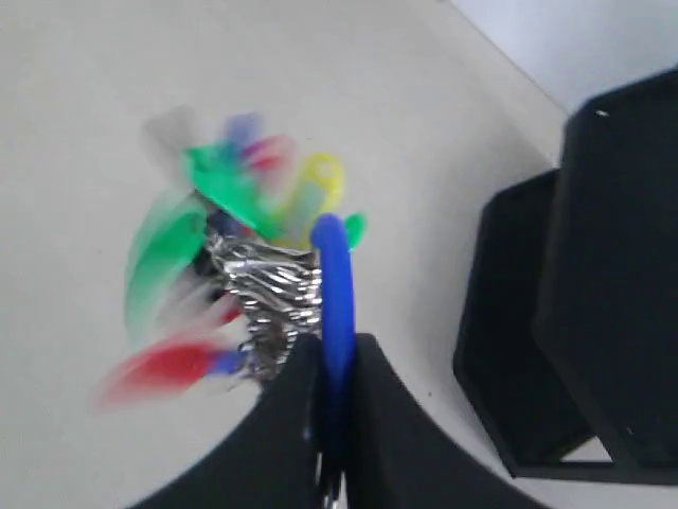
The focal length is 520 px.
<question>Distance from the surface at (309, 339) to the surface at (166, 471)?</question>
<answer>0.370 m.</answer>
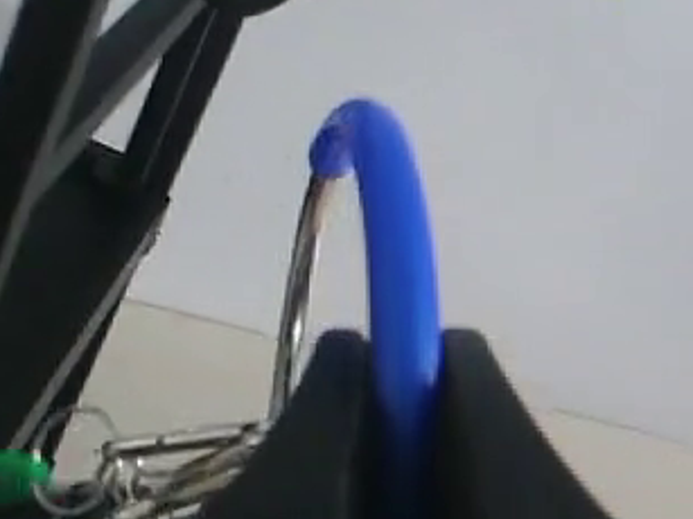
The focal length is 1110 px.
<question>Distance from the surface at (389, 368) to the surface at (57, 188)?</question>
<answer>0.338 m.</answer>
